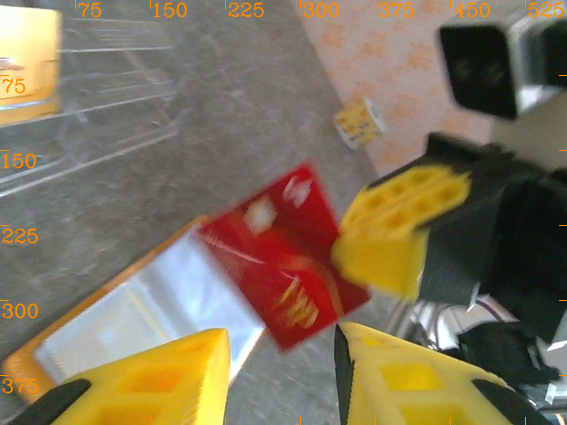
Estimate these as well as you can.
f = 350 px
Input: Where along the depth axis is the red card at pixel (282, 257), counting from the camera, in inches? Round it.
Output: 6
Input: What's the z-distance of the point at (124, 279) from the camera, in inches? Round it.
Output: 8
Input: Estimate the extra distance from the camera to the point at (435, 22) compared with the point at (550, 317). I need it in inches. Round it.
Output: 19
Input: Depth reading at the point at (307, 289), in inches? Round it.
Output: 6
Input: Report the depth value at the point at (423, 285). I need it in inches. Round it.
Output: 6
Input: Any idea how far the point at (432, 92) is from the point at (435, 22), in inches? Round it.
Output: 5
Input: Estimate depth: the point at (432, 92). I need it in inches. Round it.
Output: 26
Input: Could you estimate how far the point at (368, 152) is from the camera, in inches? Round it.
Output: 29
